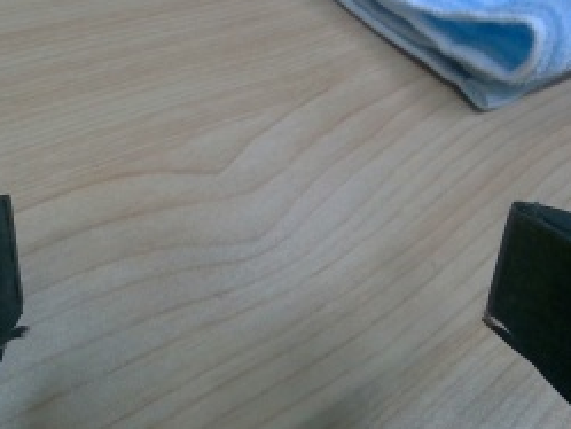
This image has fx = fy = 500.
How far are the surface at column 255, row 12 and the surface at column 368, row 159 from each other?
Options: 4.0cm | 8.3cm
8.3cm
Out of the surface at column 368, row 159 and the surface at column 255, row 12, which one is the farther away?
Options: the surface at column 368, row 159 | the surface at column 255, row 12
the surface at column 255, row 12
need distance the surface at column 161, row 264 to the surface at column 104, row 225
2.0cm.
